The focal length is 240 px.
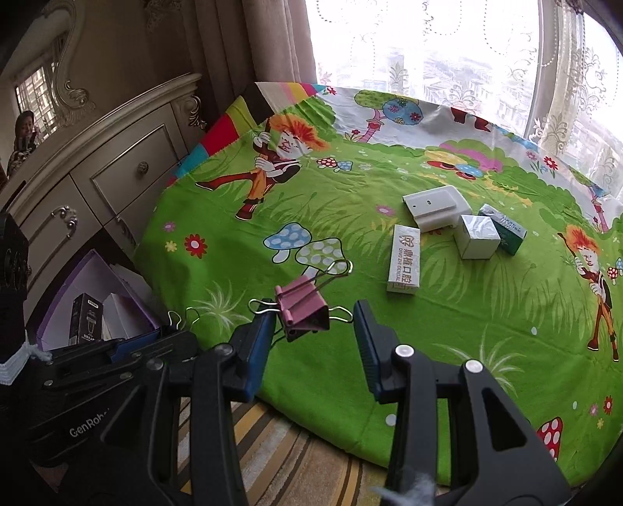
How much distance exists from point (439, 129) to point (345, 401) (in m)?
0.547

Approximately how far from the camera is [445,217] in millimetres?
257

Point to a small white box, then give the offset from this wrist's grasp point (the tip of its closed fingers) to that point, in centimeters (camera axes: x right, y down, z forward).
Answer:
[477, 238], offset (17.0, -4.0, 8.2)

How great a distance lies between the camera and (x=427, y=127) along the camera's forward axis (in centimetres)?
46.3

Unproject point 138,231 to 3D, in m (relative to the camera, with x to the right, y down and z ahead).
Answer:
(-0.407, -0.023, 0.442)

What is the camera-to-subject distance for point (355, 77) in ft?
1.711

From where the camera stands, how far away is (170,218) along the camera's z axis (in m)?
0.283

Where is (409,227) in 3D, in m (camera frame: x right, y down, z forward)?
(0.105, -0.015, 0.253)

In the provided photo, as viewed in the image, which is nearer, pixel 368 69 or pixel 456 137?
pixel 456 137

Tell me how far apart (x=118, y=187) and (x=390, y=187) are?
523 millimetres

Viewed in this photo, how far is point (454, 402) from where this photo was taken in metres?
0.061

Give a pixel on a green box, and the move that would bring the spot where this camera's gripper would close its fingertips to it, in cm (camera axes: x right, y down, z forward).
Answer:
(504, 230), offset (22.6, -5.0, 9.2)

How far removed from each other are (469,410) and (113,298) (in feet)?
1.249

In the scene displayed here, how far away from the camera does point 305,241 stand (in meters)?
0.273

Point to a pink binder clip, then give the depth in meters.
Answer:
(301, 308), 0.102 meters

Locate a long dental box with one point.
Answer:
[405, 259]

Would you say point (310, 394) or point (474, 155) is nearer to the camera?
point (310, 394)

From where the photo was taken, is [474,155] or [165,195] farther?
[474,155]

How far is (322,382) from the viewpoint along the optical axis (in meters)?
0.169

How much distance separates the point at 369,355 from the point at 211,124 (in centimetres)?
61.6

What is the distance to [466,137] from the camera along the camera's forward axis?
421 millimetres
